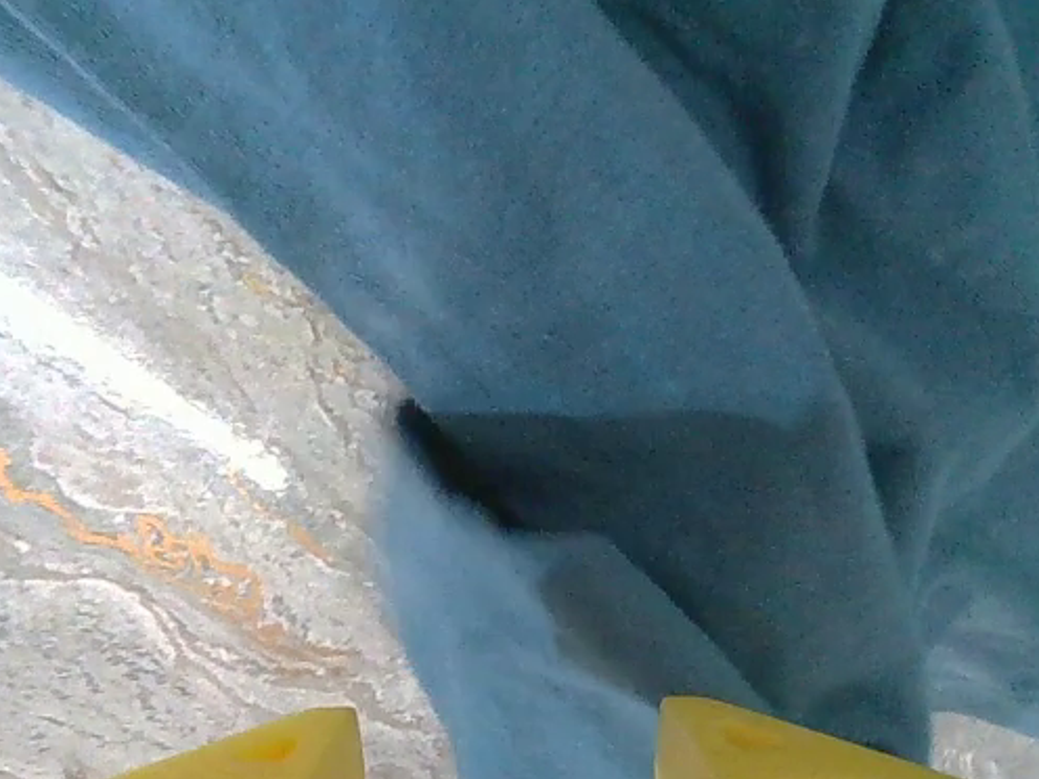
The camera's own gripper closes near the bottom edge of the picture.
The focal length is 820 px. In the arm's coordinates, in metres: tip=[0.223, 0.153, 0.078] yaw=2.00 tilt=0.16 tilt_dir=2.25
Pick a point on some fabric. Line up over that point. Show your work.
Fabric: at (746, 243)
Spot straight below the gripper: (451, 487)
Error right in the picture: about 0.033 m
Error up in the picture: about 0.051 m
Picture right, in the arm's axes = (cos(yaw), sin(yaw)) = (cos(2.00), sin(2.00)) = (-0.416, 0.909)
Picture up, in the arm's axes = (-sin(yaw), cos(yaw)) = (-0.909, -0.416)
Move = error right * picture right + error up * picture up = 0.033 * (-0.416, 0.909) + 0.051 * (-0.909, -0.416) = (-0.060, 0.009) m
Goal = tip + move = (0.223, 0.153) + (-0.060, 0.009) = (0.163, 0.162) m
Length of the move = sqrt((-0.060)^2 + 0.009^2) = 0.061 m
Lined up already (within 0.02 m)? 0.061 >= 0.02, so no
